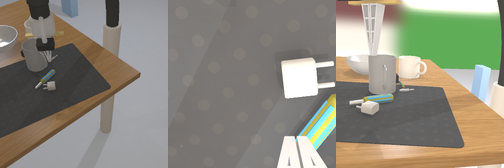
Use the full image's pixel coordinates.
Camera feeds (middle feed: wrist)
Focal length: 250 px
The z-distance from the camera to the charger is 0.214 m.
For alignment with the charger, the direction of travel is right.
